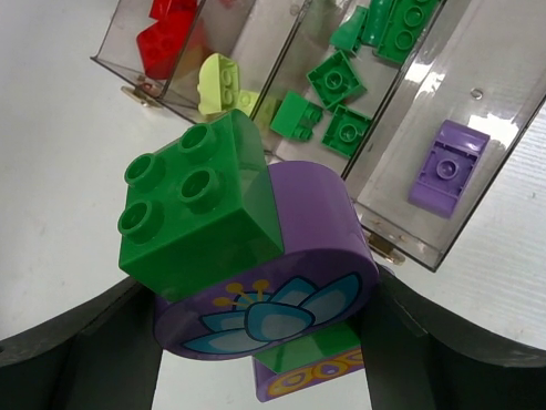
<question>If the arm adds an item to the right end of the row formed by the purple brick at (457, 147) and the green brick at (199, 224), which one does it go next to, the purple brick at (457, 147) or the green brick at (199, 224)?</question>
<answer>the purple brick</answer>
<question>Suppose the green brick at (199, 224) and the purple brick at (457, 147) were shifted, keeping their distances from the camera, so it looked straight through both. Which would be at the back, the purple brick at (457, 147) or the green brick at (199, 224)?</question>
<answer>the purple brick</answer>
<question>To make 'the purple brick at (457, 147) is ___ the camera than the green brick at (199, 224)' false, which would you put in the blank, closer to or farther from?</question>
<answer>closer to</answer>
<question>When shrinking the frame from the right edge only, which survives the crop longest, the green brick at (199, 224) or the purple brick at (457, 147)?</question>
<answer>the green brick</answer>
